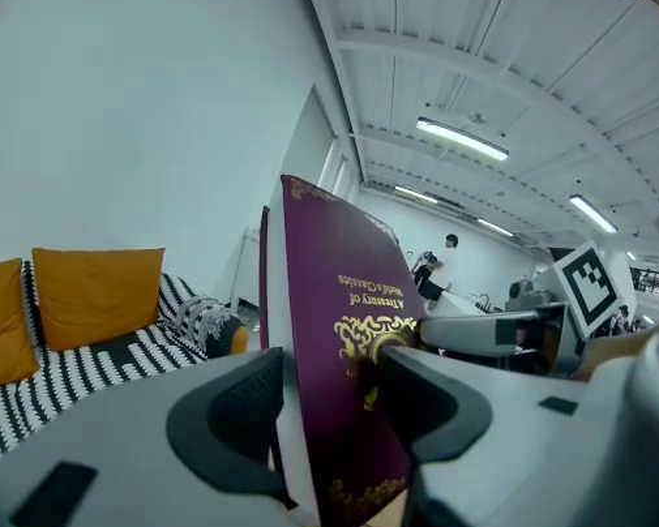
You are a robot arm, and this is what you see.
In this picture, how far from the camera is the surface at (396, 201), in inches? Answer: ~198.4 inches.
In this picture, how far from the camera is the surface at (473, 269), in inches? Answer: ~183.6 inches.
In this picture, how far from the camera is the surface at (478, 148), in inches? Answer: ~68.2 inches.
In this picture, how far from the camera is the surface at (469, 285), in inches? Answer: ~186.3 inches.
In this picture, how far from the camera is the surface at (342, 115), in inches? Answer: ~97.4 inches.
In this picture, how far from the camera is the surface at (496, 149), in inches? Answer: ~62.8 inches.
